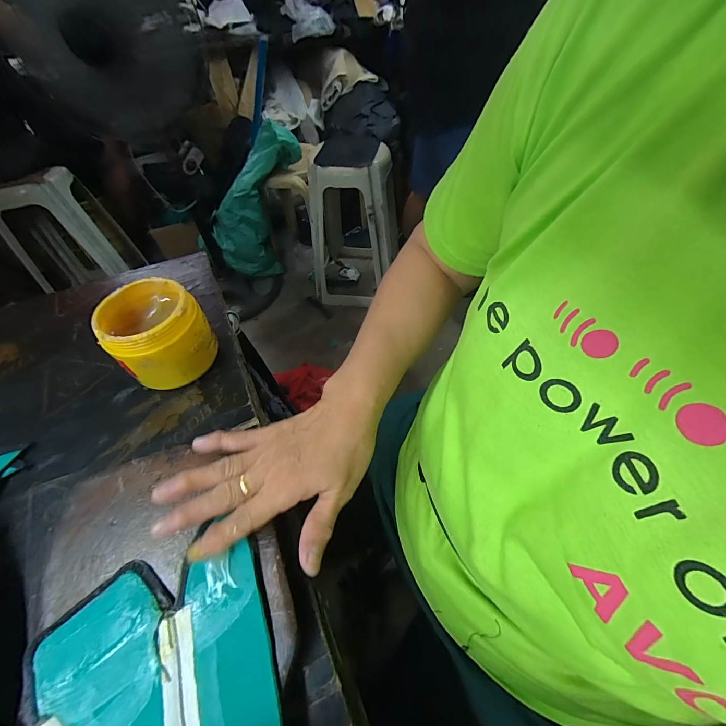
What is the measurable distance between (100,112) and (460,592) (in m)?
1.94

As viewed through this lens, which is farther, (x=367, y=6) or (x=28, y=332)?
(x=367, y=6)

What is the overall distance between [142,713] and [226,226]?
1439 millimetres

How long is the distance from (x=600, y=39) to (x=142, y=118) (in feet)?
6.04

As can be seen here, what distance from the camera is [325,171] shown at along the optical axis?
108.0cm

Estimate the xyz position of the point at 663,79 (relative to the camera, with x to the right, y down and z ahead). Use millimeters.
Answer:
(119, -113, 133)

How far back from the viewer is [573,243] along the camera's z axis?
16.3 cm

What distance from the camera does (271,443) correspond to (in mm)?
274

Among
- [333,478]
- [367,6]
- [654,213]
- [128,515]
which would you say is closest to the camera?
[654,213]

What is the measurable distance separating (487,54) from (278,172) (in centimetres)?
104.5

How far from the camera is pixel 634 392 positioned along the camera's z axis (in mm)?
162

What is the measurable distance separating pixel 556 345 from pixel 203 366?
34.2 cm

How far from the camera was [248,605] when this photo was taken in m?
0.24

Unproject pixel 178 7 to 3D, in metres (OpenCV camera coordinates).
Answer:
(-0.813, -1.566, 1.507)

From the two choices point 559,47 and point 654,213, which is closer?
point 654,213

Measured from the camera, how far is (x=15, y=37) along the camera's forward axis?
3.526 ft

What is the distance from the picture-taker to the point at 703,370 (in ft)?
0.46

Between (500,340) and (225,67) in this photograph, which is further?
(225,67)

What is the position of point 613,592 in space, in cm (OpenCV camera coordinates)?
(11.8, 10.8, 15.8)

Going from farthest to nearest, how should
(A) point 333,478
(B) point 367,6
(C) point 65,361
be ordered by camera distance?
(B) point 367,6 → (C) point 65,361 → (A) point 333,478

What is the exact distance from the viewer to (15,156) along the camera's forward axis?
1205mm

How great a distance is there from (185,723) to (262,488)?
13.5 cm

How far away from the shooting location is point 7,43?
1080 mm
